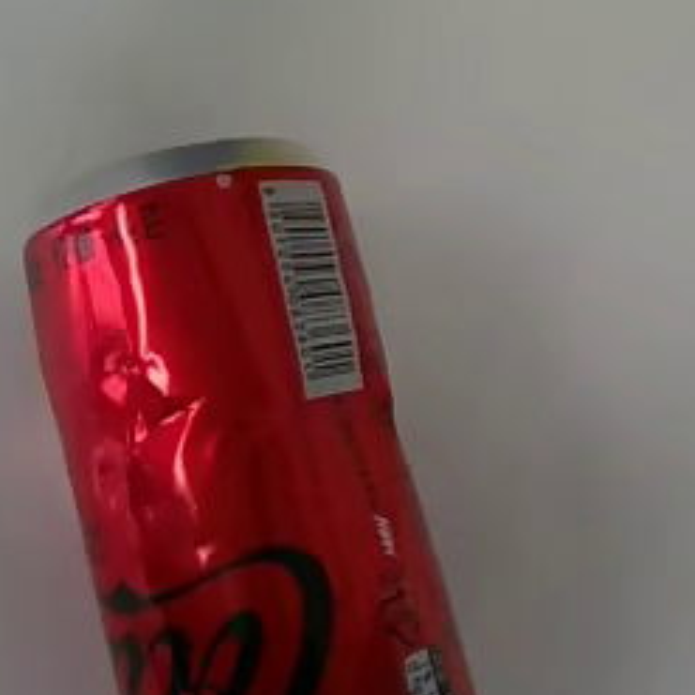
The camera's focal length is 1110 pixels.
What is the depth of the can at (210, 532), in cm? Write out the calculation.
Actual size ≈ 4.8 cm
Endpoints: (89, 563), (411, 482)
Size in pixels = sqrt((411 - 89)^2 + (563 - 482)^2) = 332 px
Depth = focal length * actual size / size in pixels = 1110 * 4.8 / 332 = 16.0 cm
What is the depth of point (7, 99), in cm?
20.4
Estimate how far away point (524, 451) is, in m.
0.212
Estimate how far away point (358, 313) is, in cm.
16.3
